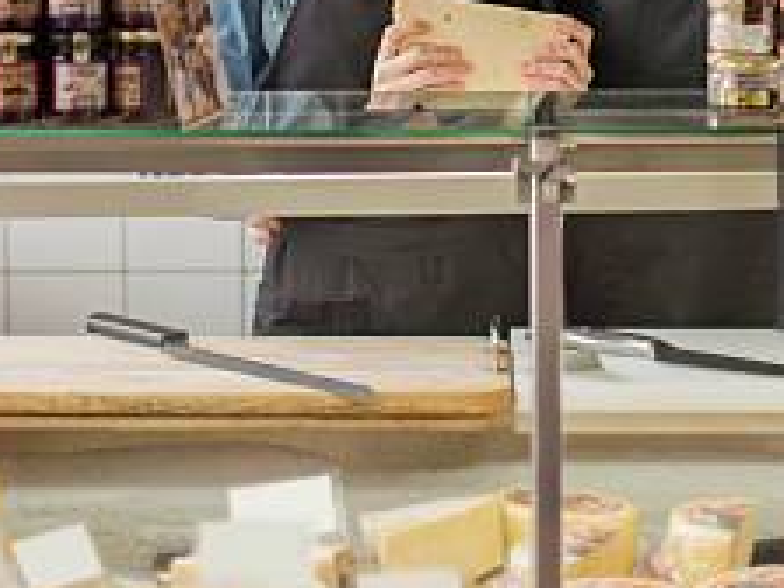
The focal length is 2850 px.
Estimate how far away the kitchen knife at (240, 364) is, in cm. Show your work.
Edge pixels: (87, 317), (366, 400)
True span parallel to the image plane ≈ 26.9 cm
Span in the image = sqrt((366 - 87)^2 + (400 - 317)^2) = 291 px
Distance from the camera = focal length * true span / span in the image = 2850 * 26.9 / 291 = 263.5 cm
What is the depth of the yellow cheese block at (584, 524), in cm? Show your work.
Edge pixels: (505, 531), (640, 534)
True span parallel to the image plane ≈ 12.1 cm
Span in the image = sqrt((640 - 505)^2 + (534 - 531)^2) = 135 px
Distance from the camera = focal length * true span / span in the image = 2850 * 12.1 / 135 = 255.4 cm
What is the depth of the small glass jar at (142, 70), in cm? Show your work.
Edge pixels: (138, 29), (144, 122)
True span parallel to the image plane ≈ 7.9 cm
Span in the image = sqrt((144 - 138)^2 + (122 - 29)^2) = 93 px
Distance from the camera = focal length * true span / span in the image = 2850 * 7.9 / 93 = 242.1 cm
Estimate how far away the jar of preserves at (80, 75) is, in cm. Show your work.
Edge pixels: (80, 29), (80, 121)
True span parallel to the image plane ≈ 7.7 cm
Span in the image = 121 - 29 = 92 px
Distance from the camera = focal length * true span / span in the image = 2850 * 7.7 / 92 = 238.5 cm
